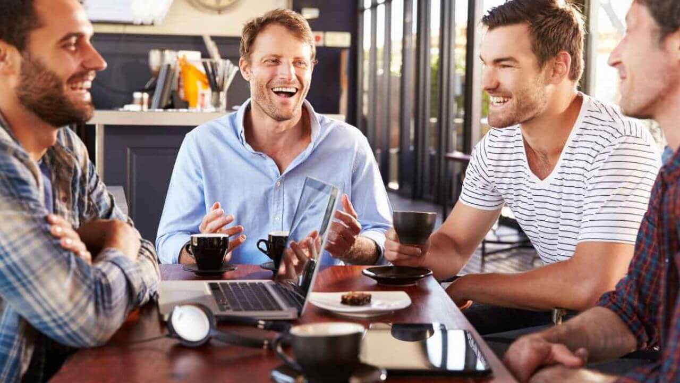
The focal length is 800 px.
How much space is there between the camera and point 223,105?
18.1 feet

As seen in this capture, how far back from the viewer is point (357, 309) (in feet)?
4.70

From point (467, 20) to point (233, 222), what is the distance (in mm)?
6107

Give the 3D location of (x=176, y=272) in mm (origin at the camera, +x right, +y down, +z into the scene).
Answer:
(-380, 187, 1859)

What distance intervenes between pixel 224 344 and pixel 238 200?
124cm

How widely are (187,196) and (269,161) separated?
0.28 meters

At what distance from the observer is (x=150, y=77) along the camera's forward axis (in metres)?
7.42

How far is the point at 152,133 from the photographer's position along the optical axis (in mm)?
4875

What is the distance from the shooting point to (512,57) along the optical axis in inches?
89.9

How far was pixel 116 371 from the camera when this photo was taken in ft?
3.68

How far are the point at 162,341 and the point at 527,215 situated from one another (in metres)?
1.31

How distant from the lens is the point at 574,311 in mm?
2133

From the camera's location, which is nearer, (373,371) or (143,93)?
(373,371)

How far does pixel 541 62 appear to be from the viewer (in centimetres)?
228

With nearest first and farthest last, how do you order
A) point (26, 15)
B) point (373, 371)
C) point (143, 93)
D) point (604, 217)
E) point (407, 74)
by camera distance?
point (373, 371), point (26, 15), point (604, 217), point (143, 93), point (407, 74)

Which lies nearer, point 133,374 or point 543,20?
point 133,374

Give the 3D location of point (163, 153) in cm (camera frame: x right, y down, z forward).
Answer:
(-107, -23, 488)

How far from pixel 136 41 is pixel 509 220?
12.8 ft

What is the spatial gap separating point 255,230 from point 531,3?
104 cm

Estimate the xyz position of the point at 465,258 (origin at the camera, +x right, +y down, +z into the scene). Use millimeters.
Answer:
(371, 197, 2365)

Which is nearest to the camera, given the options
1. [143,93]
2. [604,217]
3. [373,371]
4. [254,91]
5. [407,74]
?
[373,371]

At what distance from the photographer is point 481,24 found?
241 cm

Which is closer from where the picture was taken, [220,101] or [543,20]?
[543,20]
